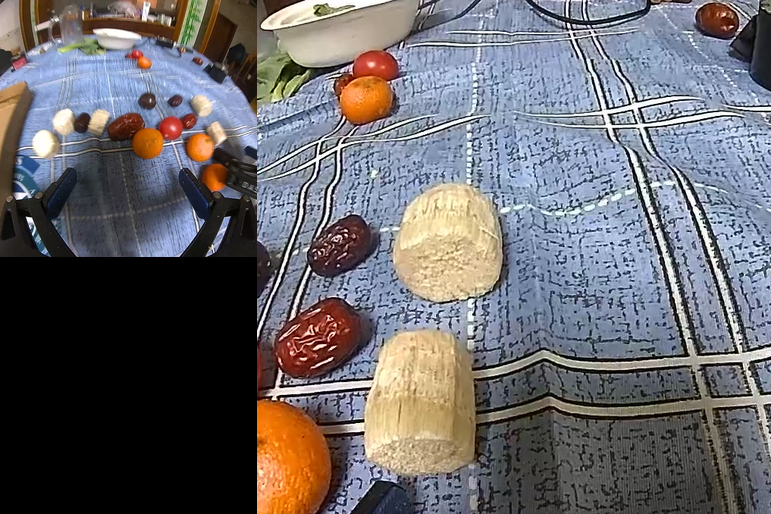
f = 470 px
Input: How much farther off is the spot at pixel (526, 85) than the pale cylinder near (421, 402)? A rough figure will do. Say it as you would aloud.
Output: sixteen centimetres
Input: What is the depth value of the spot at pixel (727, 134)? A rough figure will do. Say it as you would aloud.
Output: twenty-one centimetres
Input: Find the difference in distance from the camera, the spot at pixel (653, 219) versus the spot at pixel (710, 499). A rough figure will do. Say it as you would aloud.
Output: seven centimetres
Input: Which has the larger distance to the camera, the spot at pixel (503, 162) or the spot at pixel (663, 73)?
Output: the spot at pixel (663, 73)
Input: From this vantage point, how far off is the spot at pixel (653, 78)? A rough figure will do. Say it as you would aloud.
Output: twenty-six centimetres
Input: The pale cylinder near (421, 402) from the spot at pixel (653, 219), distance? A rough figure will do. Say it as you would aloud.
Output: ten centimetres
